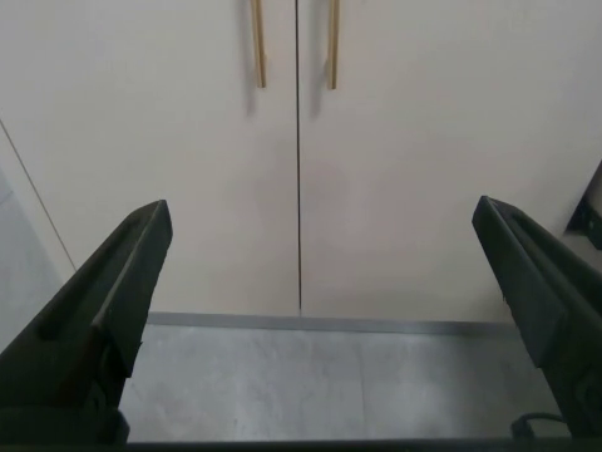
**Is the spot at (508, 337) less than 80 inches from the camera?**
Yes.

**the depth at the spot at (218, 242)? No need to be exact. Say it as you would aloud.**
Twenty-five inches.

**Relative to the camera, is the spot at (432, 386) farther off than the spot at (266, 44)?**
Yes.

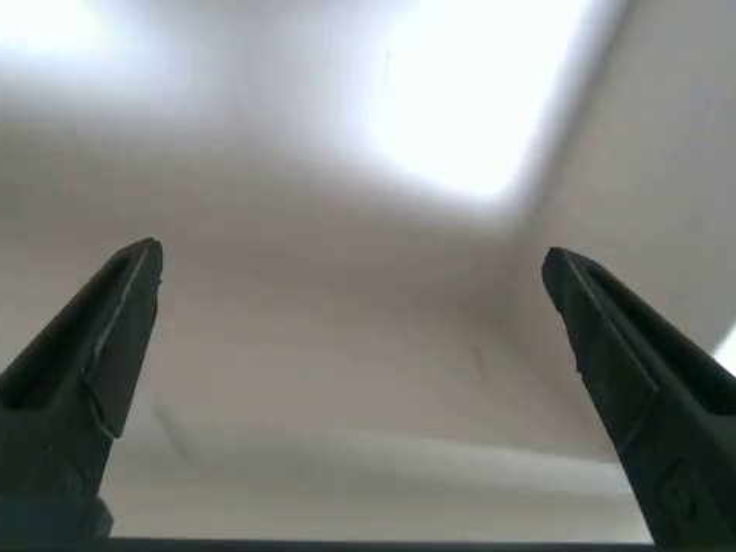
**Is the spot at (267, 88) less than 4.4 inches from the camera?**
No.

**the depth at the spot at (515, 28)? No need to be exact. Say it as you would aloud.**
Ten inches.

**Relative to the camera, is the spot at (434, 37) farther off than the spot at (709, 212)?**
Yes.

